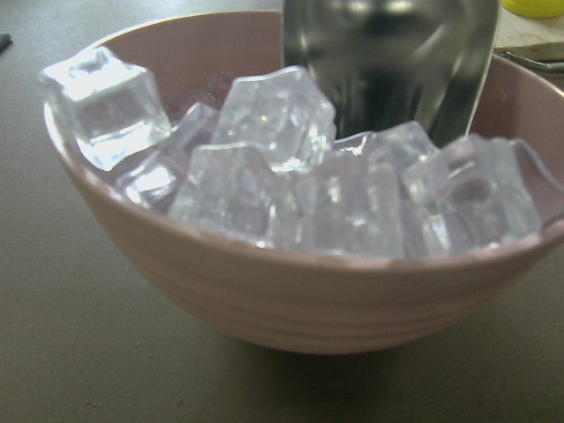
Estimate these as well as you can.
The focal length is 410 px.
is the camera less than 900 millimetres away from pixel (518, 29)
yes

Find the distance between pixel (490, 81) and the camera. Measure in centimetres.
19.8 centimetres

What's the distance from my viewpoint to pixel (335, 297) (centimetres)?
10.2 centimetres

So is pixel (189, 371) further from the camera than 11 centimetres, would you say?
yes

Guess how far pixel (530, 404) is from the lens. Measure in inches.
7.2 inches

